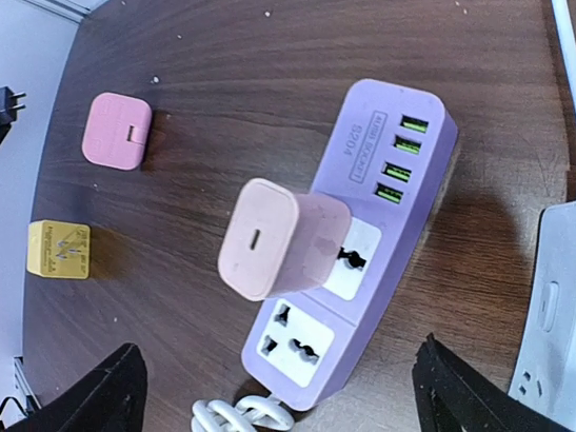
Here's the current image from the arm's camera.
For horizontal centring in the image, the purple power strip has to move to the left.
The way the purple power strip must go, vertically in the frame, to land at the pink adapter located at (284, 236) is down.
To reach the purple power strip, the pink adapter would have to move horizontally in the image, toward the right.
